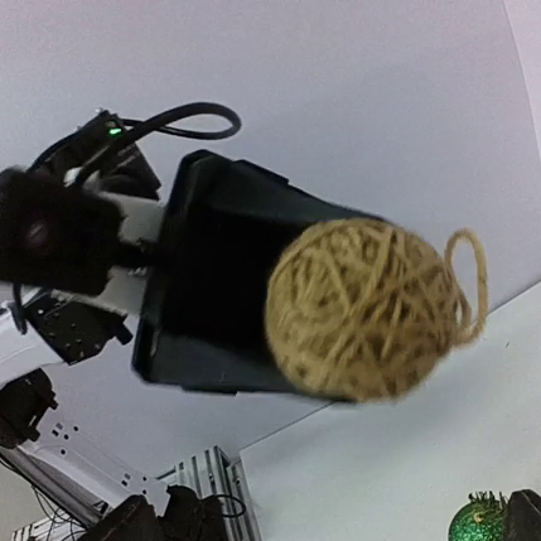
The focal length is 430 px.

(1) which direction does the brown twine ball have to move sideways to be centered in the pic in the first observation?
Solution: left
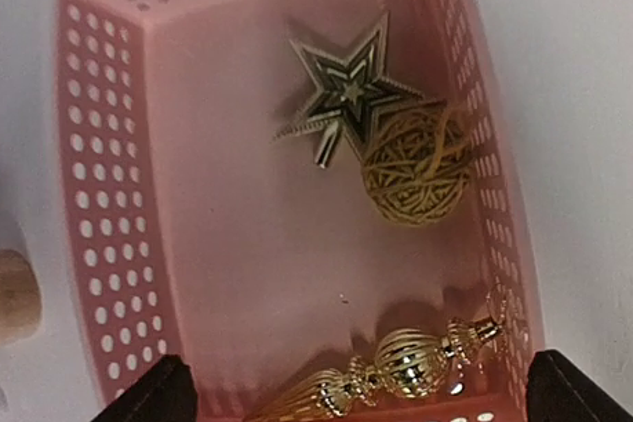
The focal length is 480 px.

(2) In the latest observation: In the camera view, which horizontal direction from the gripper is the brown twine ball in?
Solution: right
